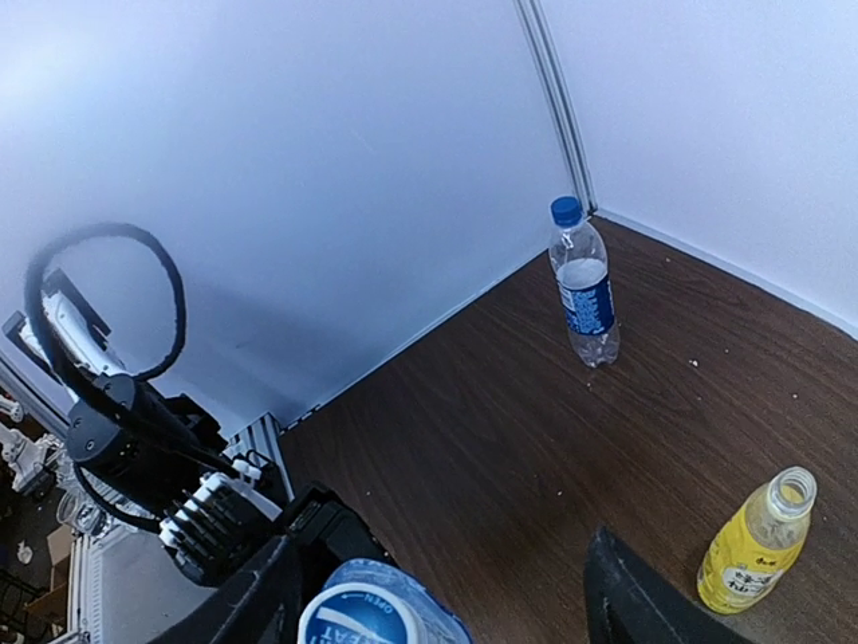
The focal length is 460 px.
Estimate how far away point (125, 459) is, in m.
0.177
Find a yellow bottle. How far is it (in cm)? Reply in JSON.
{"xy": [755, 549], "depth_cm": 20.9}
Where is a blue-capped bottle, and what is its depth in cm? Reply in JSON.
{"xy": [577, 251], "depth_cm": 45.8}
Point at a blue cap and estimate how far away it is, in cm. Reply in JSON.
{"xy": [567, 213], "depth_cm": 43.5}
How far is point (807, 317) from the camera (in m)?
0.470
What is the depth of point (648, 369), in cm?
53.2
